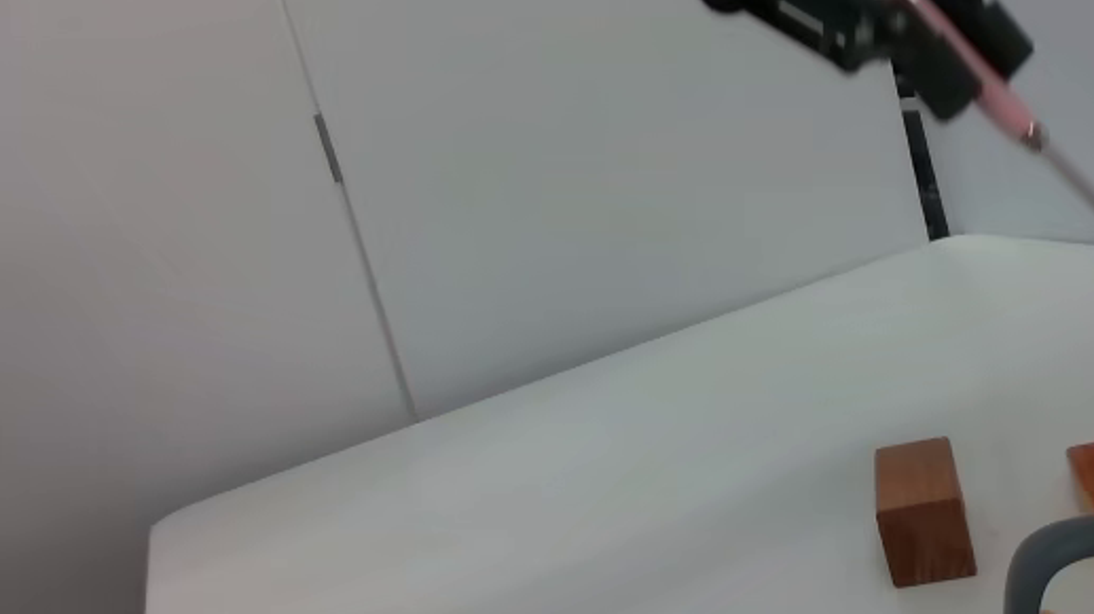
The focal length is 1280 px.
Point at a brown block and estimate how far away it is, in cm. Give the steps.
Location: (919, 498)
Edge pixels: (877, 522), (964, 505)
Size in pixels = sqrt((964 - 877)**2 + (522 - 505)**2) = 89 px
Real size ~ 3.0 cm
Distance = focal length * real size / size in pixels = 1280 * 3.0 / 89 = 43.1 cm
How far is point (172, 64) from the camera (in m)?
0.778
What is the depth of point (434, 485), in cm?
70.6
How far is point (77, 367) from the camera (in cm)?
78.1
